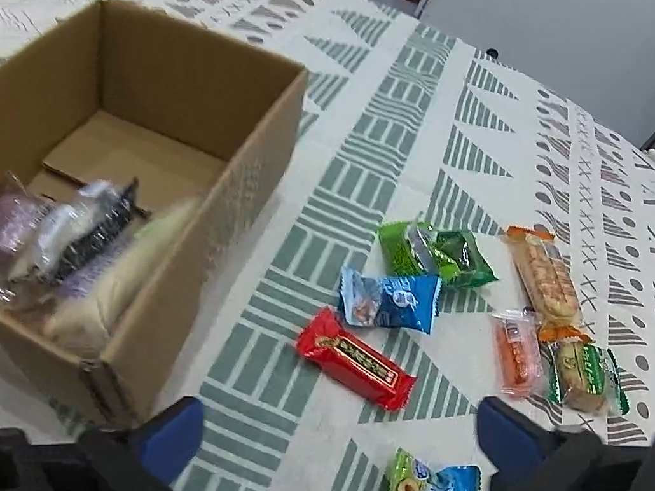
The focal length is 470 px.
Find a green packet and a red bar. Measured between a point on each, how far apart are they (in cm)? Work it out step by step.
Green packet: at (435, 253), depth ~ 29.2 cm
Red bar: at (356, 362), depth ~ 24.6 cm
Offset across the image ~ 7.9 cm
Depth offset = 29.2 - 24.6 = 4.6 cm
Straight-line distance = sqrt(offset across the image**2 + depth offset**2) = sqrt(7.9**2 + 4.6**2) = 9.1 cm
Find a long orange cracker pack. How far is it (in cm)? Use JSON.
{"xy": [547, 279], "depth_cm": 32.6}
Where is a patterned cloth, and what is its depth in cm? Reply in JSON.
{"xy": [397, 133], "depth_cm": 40.0}
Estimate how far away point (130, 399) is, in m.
0.157
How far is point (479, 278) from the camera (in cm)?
31.0
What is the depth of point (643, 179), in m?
0.509
